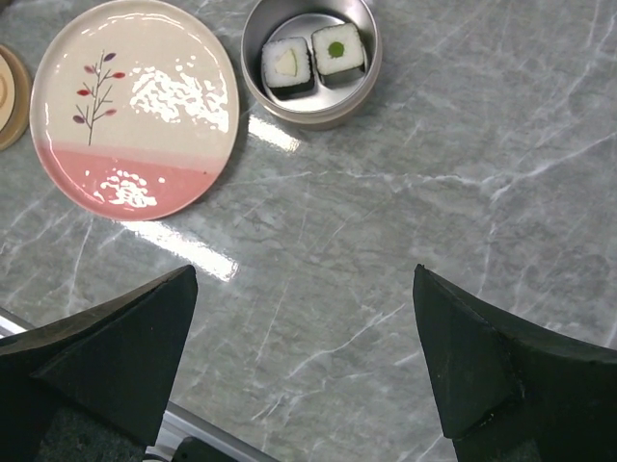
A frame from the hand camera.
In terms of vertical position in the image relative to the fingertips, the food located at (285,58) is further up.
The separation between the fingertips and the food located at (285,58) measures 24 centimeters.
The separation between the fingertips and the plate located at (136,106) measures 30 centimeters.
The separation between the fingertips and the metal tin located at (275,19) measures 27 centimeters.
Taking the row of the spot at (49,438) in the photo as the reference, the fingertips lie above it.
